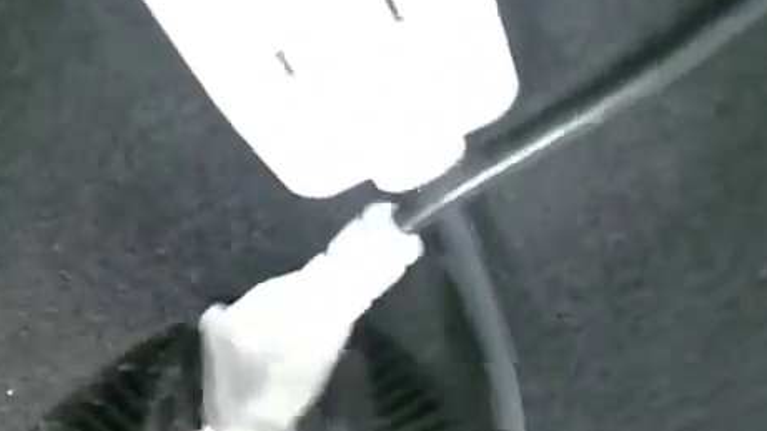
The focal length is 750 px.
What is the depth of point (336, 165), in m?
0.104
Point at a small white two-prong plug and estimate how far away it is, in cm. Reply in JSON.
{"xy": [250, 375], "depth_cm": 12.0}
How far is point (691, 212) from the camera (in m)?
0.108
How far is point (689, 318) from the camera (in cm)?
11.8
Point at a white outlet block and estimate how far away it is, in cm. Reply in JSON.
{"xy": [301, 7], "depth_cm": 9.2}
